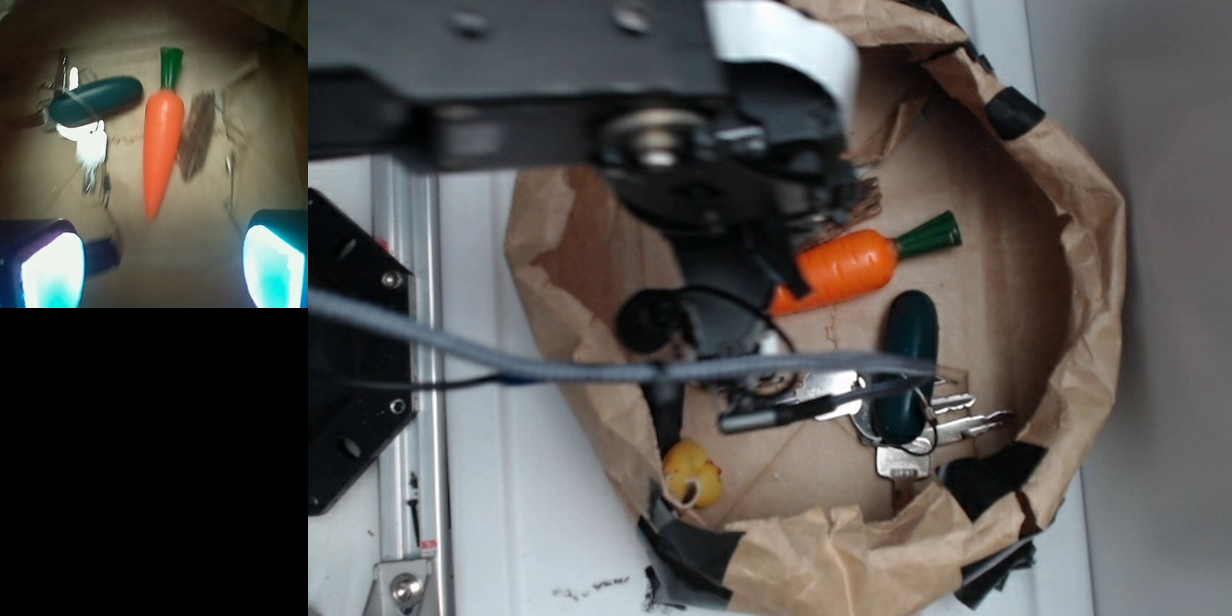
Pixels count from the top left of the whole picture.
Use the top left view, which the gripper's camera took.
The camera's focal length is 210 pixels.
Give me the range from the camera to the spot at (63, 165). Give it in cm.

It's 17.2 cm away.

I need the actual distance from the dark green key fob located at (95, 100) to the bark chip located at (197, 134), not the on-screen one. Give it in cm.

About 8.5 cm, straight-line.

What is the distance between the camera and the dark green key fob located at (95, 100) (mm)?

Roughly 163 mm from the viewpoint.

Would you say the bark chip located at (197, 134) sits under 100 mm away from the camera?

no

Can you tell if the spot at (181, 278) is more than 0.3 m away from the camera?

no

